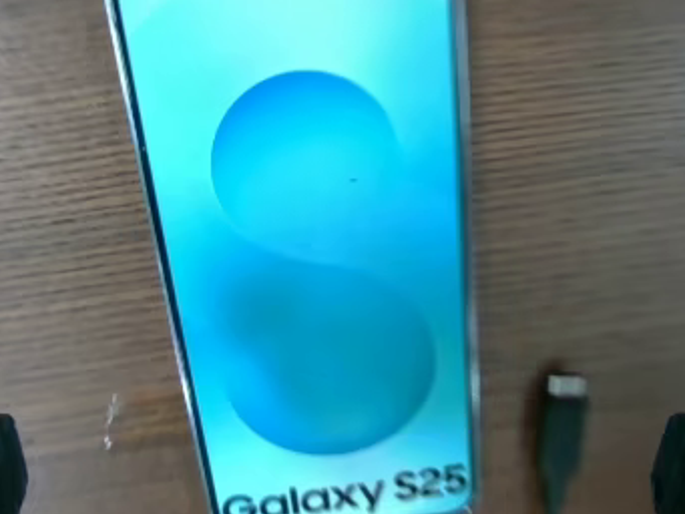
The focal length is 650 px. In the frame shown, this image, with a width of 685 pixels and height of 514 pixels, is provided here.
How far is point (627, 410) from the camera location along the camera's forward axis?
0.184 metres

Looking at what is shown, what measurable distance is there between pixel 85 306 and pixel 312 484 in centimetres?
7.2

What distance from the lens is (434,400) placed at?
0.544ft

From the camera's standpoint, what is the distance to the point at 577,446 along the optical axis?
17.8 centimetres

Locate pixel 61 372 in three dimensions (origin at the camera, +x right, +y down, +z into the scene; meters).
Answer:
(-0.069, 0.028, 0.161)

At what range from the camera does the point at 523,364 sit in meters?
0.175

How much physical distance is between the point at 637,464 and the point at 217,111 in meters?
0.155

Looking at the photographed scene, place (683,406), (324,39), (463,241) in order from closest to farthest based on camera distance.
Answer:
(324,39)
(463,241)
(683,406)

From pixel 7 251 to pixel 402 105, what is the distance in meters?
0.096

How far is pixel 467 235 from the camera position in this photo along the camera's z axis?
0.504ft

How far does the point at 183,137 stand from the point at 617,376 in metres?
0.131

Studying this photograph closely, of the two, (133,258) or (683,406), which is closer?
(133,258)

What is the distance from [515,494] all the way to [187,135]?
13.6 cm

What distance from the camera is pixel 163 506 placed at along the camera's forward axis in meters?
0.178

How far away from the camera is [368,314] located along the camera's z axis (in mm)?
156

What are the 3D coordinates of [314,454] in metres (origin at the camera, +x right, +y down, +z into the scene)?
(-0.007, 0.050, 0.167)

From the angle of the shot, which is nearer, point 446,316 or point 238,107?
point 238,107

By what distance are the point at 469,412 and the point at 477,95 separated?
0.260 feet

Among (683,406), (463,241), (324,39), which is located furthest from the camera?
(683,406)

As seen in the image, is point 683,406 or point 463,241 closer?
point 463,241

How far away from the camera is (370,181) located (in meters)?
0.144

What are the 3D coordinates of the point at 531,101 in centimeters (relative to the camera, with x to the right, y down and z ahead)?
(4.4, -3.7, 15.0)

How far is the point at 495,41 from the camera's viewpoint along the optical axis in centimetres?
14.5
